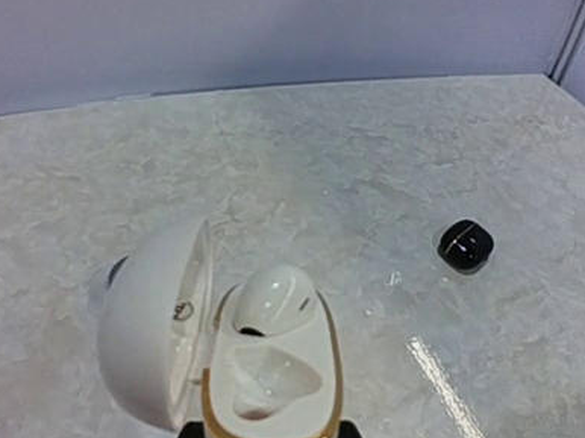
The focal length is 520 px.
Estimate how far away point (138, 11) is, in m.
0.535
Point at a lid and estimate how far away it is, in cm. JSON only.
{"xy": [158, 291], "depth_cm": 9.0}
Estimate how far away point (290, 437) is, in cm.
6.8
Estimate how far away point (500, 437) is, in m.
0.318
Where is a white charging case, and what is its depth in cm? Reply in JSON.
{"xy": [265, 402], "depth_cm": 7.4}
